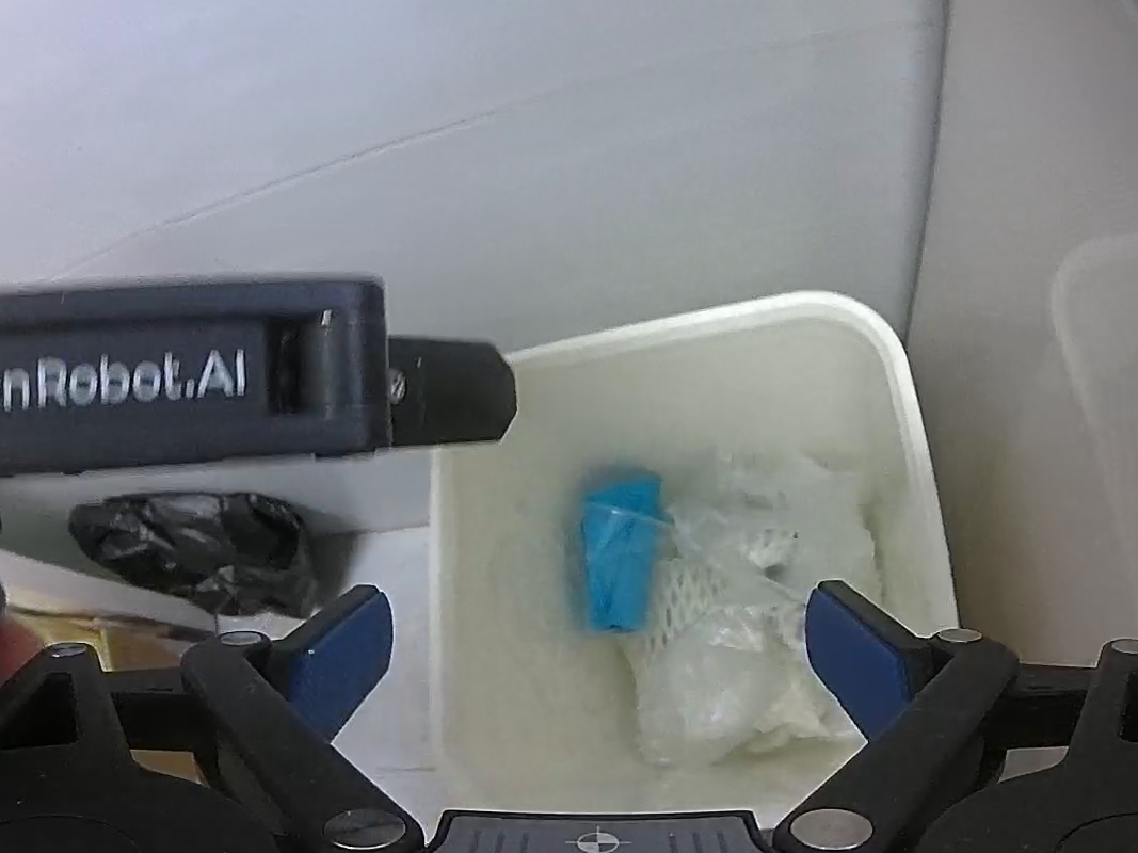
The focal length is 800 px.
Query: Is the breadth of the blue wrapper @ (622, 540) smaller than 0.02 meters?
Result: no
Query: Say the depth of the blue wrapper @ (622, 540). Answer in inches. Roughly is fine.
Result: around 20 inches
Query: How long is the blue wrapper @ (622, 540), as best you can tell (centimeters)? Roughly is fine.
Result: around 10 centimeters
